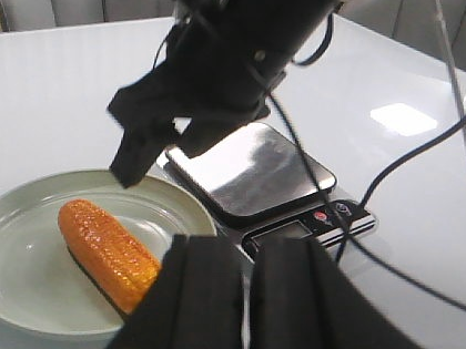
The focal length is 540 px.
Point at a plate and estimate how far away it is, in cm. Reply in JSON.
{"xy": [16, 262], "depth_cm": 43.5}
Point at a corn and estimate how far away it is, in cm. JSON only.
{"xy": [109, 256], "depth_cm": 40.4}
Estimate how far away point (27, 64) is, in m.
0.772
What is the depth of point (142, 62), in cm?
83.0
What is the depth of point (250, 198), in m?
0.499
